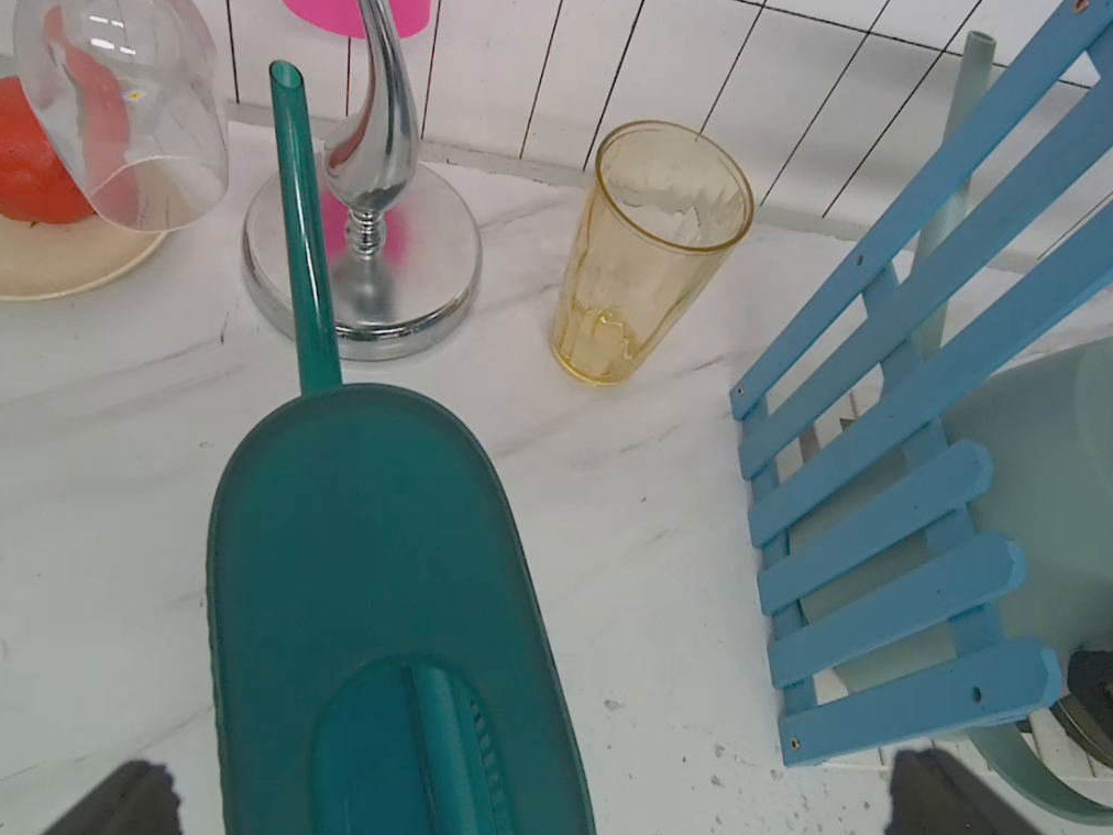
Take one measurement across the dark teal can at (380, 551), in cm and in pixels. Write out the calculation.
True size ~ 8.6 cm
Endpoints: (205, 568), (519, 539)
Size in pixels = sqrt((519 - 205)**2 + (568 - 539)**2) = 315 px
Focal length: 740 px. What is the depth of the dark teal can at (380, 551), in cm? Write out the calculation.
Distance = focal length * true size / size in pixels = 740 * 8.6 / 315 = 20.2 cm
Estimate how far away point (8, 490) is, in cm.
36.1
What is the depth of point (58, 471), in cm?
37.0
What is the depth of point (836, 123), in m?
0.54
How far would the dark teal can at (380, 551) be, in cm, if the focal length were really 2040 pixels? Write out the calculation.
Distance = focal length * true size / size in pixels = 2040 * 8.6 / 315 = 55.7 cm
